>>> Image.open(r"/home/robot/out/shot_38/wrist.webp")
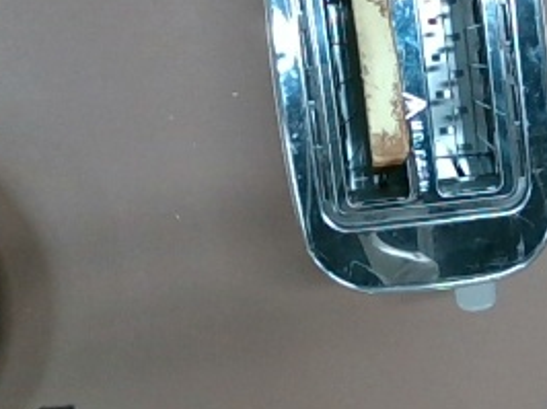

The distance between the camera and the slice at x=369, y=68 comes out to 17 in.
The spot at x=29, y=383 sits 28 in from the camera.
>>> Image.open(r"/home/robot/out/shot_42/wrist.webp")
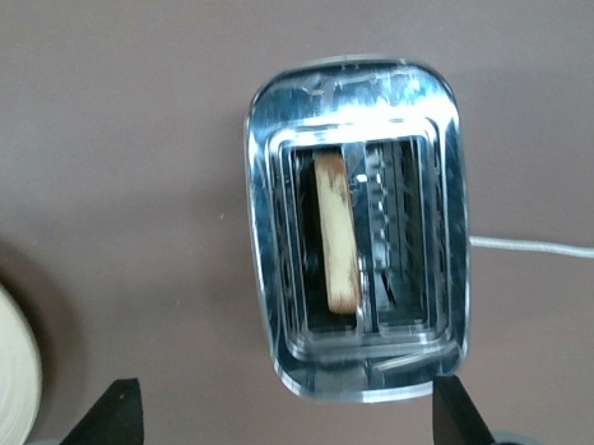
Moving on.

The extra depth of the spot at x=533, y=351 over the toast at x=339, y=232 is 9 in.
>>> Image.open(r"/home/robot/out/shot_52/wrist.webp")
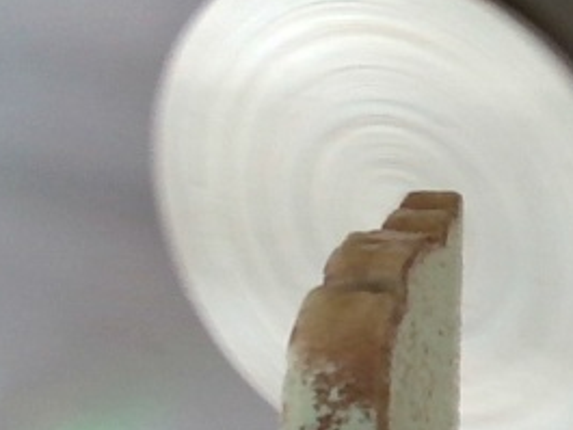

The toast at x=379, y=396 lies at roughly 5 in from the camera.
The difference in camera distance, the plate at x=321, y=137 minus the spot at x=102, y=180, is -7 in.
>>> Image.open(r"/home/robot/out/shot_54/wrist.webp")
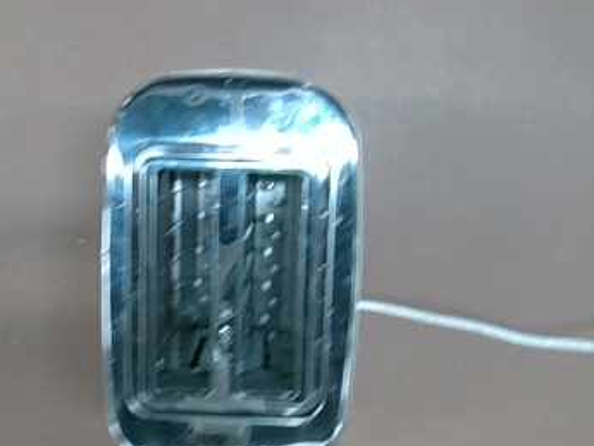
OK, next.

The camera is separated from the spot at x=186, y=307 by 16 in.
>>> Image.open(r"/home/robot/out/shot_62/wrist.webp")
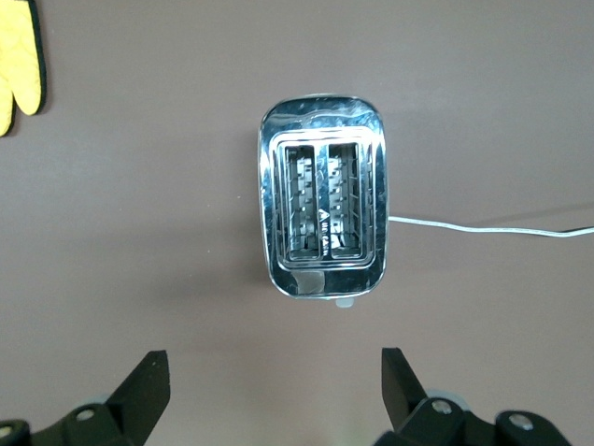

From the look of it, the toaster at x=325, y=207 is 17 in from the camera.
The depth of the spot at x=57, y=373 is 27 in.
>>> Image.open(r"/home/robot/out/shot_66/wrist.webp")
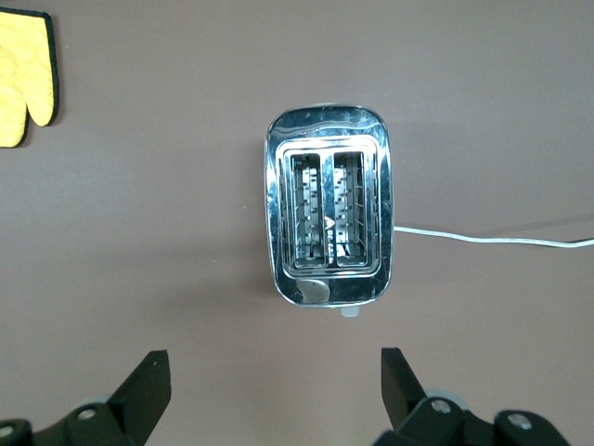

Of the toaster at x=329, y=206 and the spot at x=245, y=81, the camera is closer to the toaster at x=329, y=206.
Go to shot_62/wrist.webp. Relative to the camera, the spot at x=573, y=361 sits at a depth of 25 in.
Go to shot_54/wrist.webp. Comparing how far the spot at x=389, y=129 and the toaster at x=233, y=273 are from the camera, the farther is the spot at x=389, y=129.
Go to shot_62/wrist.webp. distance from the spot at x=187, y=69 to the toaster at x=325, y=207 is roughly 14 in
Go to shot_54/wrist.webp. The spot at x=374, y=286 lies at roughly 23 in from the camera.
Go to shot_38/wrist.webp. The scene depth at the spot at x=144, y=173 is 26 in.
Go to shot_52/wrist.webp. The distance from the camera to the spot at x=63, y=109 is 25 in.
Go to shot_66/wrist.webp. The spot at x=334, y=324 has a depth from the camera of 25 in.
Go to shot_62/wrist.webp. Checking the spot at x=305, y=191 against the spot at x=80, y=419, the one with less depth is the spot at x=80, y=419.
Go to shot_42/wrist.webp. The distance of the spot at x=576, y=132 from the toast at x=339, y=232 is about 13 in.
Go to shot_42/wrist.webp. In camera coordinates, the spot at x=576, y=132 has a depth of 19 in.
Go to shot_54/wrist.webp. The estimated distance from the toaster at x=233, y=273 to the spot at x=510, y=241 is 11 in.
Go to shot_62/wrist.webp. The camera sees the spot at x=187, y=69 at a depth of 23 in.
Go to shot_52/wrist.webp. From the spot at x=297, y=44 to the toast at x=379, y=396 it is 13 in.
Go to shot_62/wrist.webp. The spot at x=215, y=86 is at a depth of 24 in.
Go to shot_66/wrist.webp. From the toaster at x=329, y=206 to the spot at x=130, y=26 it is 19 in.
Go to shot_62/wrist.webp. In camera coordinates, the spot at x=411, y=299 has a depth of 25 in.
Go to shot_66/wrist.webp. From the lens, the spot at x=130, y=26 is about 24 in away.
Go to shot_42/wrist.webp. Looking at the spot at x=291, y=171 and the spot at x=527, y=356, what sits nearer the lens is the spot at x=291, y=171.
